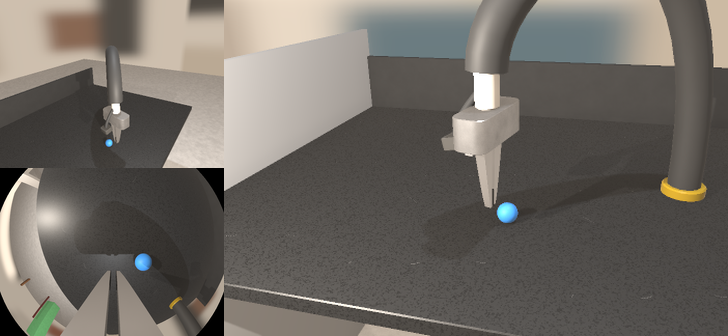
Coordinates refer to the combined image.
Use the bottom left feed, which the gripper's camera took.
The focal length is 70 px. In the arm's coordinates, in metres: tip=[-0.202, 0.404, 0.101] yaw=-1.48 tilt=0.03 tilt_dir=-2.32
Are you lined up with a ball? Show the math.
Ball: at (143, 262)
Where the gripper would land: (112, 258)
Offset right in the image ≈ 0.061 m
Offset up in the image ≈ 0.005 m, ignoring height (the point only appears below the landing spot because of the viewpoint)
Image right, in the arm's axes = (cos(yaw), sin(yaw)) = (cos(-1.48), sin(-1.48)) = (0.091, -0.996)
Image up, in the arm's axes = (-sin(yaw), cos(yaw)) = (0.996, 0.091)
Move = offset right * image right + offset up * image up = 0.061 * (0.091, -0.996) + 0.005 * (0.996, 0.091) = (0.011, -0.060) m
Target = tip + move = (-0.202, 0.404) + (0.011, -0.060) = (-0.191, 0.344) m
Length of the move = sqrt(0.011^2 + (-0.060)^2) = 0.061 m
Lined up (within 0.02 m)? 0.061 >= 0.02, so no
